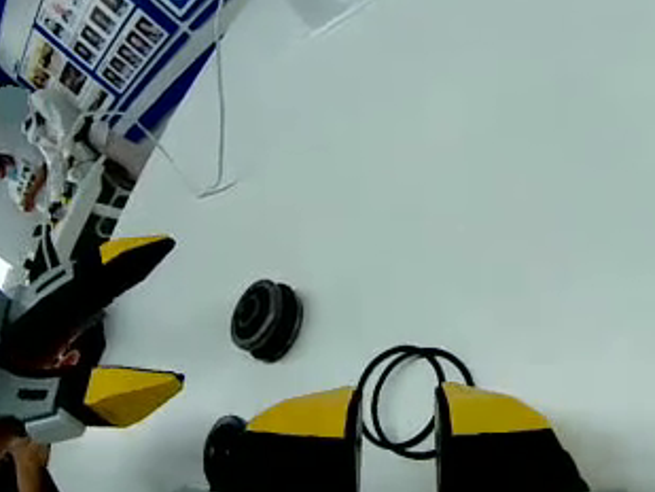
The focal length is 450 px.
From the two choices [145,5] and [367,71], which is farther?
[145,5]

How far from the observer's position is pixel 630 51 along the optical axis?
5.98 inches

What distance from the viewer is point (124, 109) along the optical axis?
11.140 feet

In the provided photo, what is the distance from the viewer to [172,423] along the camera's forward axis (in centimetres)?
28.8

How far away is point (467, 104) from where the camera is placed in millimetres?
221

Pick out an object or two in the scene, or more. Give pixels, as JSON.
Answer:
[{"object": "rings", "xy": [412, 395]}]

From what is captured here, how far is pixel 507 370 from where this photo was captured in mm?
140

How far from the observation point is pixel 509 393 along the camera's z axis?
135mm

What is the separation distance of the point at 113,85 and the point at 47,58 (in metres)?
0.71

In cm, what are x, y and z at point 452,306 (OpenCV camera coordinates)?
(4.8, 2.4, 17.0)

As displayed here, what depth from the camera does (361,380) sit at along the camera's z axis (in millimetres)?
184

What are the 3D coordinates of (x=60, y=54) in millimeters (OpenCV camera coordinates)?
(-2244, -1417, 2937)

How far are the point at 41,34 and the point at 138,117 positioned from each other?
1144 mm

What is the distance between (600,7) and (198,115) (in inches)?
24.99

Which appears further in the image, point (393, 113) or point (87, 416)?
point (393, 113)

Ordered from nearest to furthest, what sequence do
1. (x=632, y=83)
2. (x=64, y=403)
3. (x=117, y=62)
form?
(x=632, y=83) → (x=64, y=403) → (x=117, y=62)

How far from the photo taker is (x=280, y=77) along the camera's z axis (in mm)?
482

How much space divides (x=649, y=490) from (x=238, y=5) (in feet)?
9.15
